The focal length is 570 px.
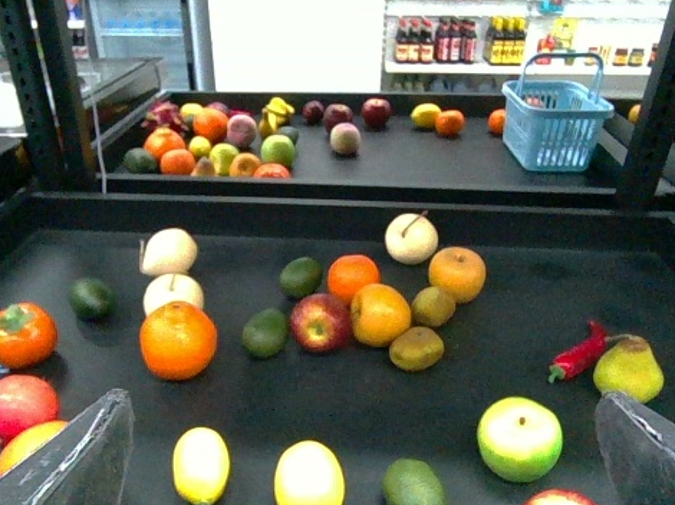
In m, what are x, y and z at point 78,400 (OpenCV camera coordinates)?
(-0.316, 0.181, 0.673)

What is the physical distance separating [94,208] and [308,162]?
1.937 ft

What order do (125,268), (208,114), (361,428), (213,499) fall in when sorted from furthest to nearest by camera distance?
(208,114) > (125,268) > (361,428) > (213,499)

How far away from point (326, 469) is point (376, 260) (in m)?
0.522

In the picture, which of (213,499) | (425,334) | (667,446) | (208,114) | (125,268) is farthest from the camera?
(208,114)

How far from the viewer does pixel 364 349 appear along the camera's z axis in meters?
0.781

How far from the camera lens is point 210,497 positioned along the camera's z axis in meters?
0.530

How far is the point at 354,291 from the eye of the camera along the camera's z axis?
0.841 metres

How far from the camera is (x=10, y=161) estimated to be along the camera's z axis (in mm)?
1048

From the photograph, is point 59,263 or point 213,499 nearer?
point 213,499

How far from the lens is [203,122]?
5.189ft

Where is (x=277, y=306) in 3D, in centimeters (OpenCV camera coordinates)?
(-9.1, 8.3, 87.0)

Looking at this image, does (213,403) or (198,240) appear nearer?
(213,403)

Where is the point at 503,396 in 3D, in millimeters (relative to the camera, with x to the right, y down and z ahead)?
(204, 178, 703)

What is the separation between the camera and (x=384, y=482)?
55.4cm

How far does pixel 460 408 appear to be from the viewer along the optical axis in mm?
683

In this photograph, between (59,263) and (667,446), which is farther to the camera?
(59,263)

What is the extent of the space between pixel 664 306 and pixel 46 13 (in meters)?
1.090

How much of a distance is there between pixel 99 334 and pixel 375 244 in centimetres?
50.4

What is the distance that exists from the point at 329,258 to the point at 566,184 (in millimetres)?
704

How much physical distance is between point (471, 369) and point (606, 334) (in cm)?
22.4

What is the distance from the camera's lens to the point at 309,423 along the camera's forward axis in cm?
65.4

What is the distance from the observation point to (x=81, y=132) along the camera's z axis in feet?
3.431
